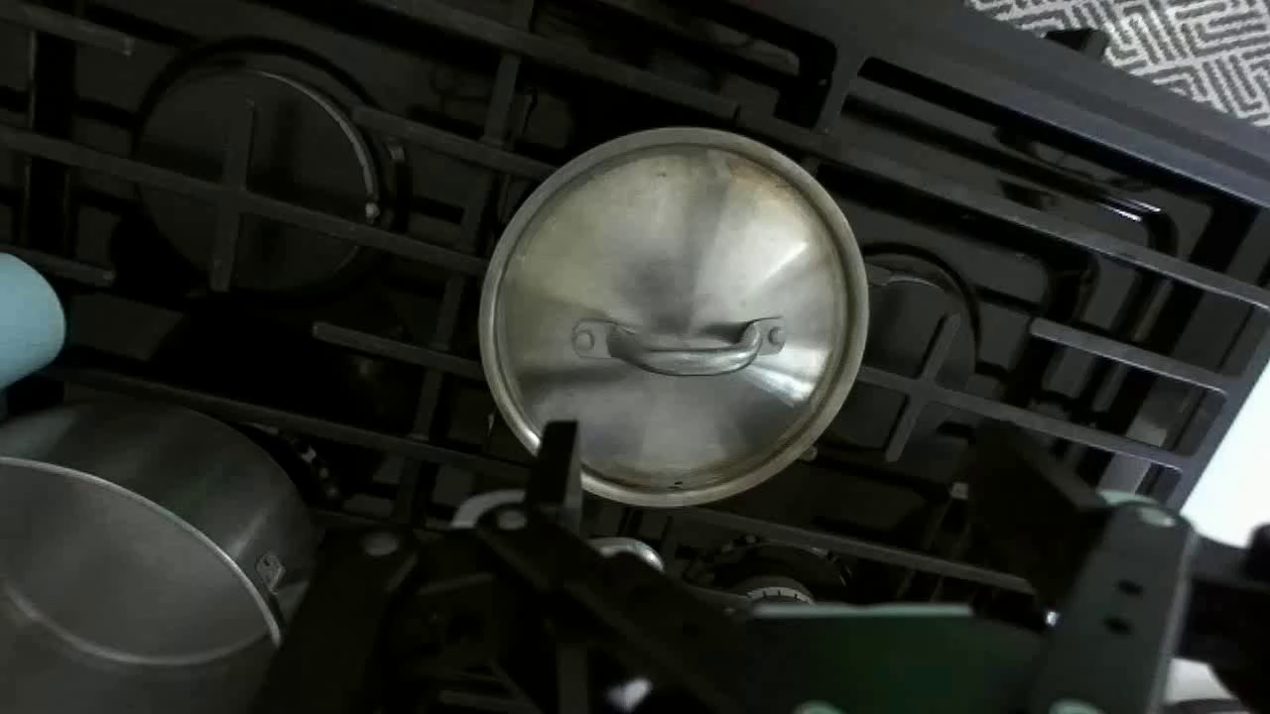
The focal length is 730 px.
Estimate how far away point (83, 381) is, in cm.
34.5
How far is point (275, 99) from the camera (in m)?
0.34
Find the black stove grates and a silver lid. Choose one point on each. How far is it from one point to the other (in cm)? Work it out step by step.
Black stove grates: at (356, 230), depth ≈ 33.2 cm
Silver lid: at (675, 282), depth ≈ 35.1 cm
Gap in the image plane ≈ 14.8 cm
Depth gap = 35.1 - 33.2 = 1.9 cm
Distance = √(gap in the image plane² + depth gap²) = √(14.8² + 1.9²) = 14.9 cm
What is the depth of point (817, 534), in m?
0.42
